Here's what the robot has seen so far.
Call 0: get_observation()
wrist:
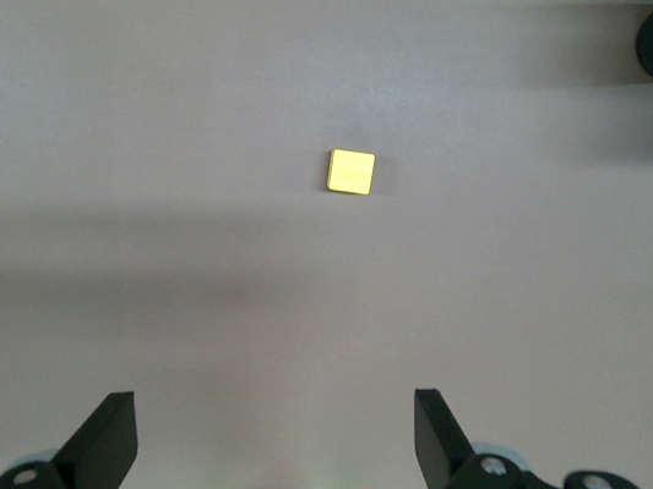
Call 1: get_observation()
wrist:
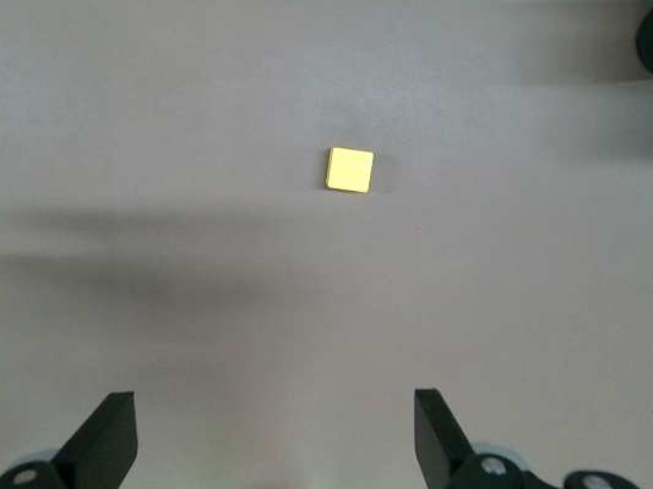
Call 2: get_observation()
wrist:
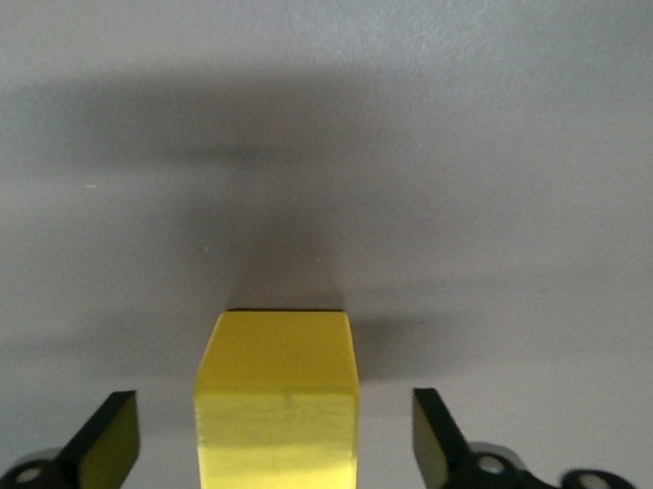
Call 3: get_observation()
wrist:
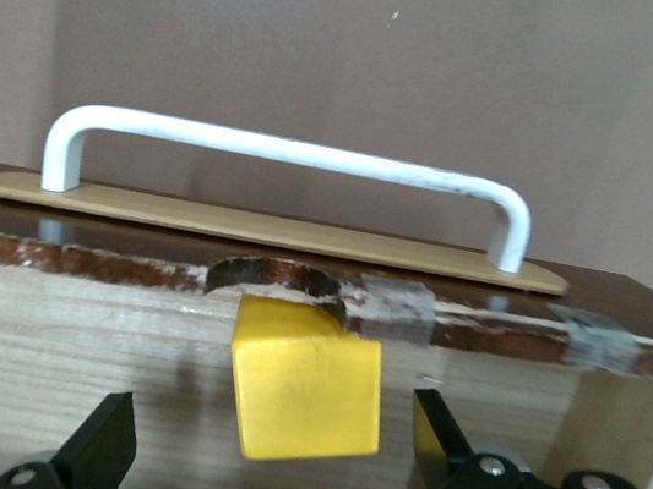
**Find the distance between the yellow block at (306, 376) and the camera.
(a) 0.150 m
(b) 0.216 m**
(a) 0.150 m

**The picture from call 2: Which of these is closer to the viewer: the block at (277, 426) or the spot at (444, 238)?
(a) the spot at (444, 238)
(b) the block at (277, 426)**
(b) the block at (277, 426)

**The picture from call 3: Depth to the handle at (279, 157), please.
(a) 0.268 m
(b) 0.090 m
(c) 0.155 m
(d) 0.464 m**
(c) 0.155 m

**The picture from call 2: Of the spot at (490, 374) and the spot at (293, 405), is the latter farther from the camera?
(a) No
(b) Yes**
(a) No

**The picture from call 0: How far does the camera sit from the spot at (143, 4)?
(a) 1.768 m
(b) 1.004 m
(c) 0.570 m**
(c) 0.570 m

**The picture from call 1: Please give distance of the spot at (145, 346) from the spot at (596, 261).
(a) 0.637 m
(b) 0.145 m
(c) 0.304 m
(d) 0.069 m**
(a) 0.637 m

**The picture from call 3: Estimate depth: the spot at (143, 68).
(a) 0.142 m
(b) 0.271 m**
(b) 0.271 m

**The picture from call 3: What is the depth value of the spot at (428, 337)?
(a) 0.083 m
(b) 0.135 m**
(b) 0.135 m

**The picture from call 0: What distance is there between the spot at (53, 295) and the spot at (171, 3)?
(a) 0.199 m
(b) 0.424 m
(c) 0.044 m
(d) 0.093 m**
(b) 0.424 m

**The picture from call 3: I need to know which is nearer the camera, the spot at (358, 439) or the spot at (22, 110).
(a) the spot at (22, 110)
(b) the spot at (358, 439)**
(b) the spot at (358, 439)

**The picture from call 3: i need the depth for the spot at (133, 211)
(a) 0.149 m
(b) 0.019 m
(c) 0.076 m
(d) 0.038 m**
(a) 0.149 m

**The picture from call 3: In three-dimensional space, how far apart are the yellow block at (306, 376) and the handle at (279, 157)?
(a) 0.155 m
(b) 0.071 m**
(b) 0.071 m

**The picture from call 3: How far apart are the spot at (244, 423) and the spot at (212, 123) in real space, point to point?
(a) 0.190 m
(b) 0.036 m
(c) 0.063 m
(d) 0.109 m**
(a) 0.190 m

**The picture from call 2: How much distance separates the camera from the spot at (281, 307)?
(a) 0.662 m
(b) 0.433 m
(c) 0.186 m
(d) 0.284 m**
(c) 0.186 m

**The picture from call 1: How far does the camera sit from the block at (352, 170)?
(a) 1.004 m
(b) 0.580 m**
(b) 0.580 m

